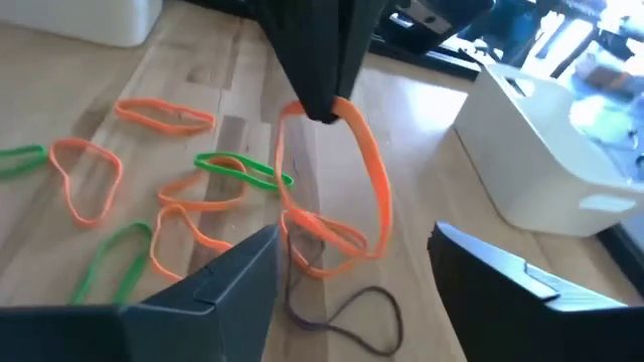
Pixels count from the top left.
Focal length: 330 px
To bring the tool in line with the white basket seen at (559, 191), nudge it right.
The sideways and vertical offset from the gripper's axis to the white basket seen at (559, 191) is 18.9 cm right and 5.1 cm down.
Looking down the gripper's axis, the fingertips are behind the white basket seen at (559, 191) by 16.2 cm.
